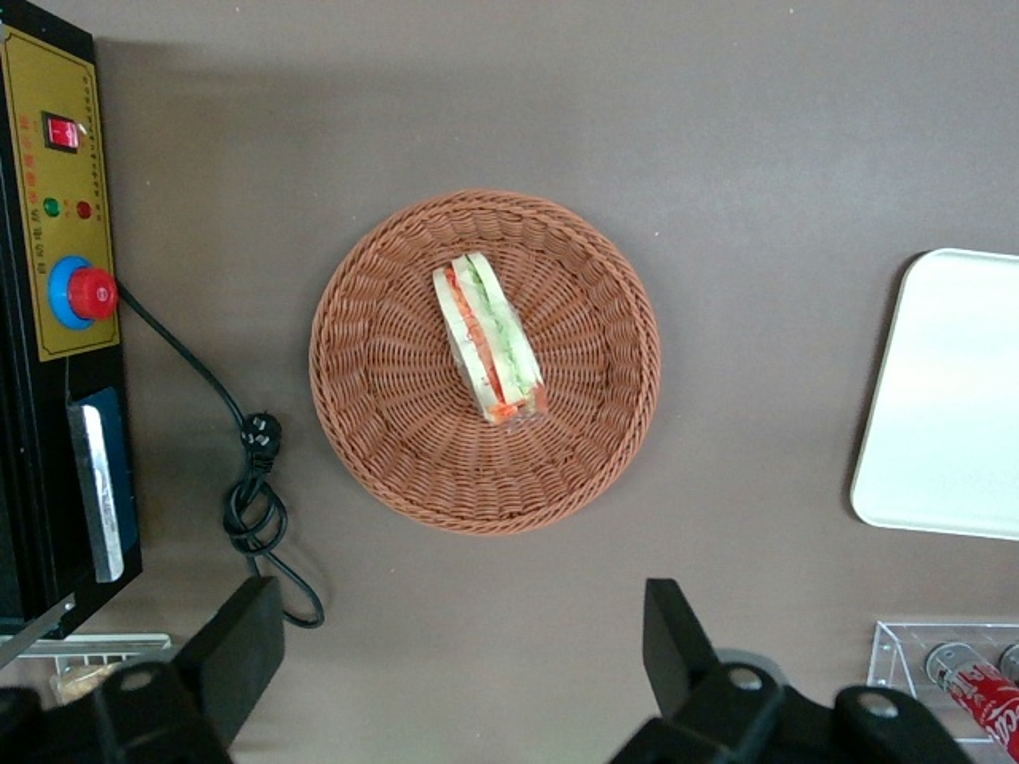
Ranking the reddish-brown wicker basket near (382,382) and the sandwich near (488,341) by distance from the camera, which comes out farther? The reddish-brown wicker basket
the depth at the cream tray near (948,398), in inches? Approximately 22.6 inches
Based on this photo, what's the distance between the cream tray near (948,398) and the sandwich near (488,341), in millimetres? Approximately 441 millimetres
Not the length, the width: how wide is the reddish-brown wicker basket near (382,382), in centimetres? Approximately 29.2 centimetres
